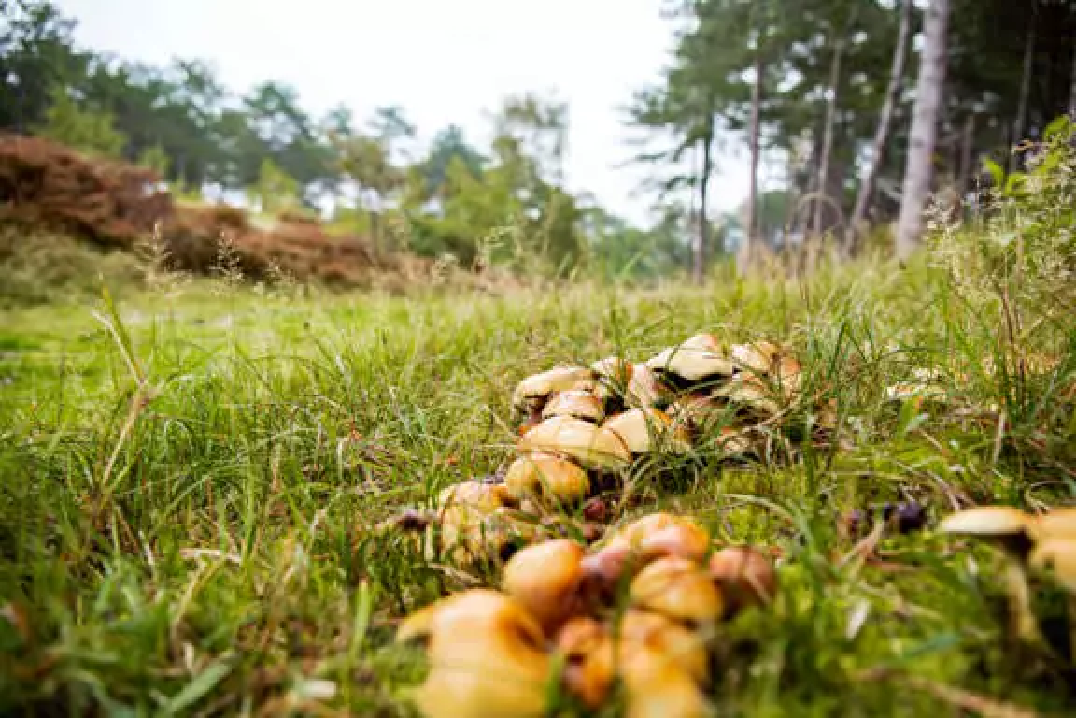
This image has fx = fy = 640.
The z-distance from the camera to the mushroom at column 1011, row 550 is 0.336 m.
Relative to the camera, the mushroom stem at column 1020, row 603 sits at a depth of 0.324 m.
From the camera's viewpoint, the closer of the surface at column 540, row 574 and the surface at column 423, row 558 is the surface at column 540, row 574.
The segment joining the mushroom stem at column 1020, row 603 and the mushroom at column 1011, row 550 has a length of 0.026 m.
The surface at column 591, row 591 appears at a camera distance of 0.369 m.
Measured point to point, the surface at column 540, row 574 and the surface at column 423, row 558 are 0.149 m apart.
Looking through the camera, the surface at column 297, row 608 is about 0.414 m away.
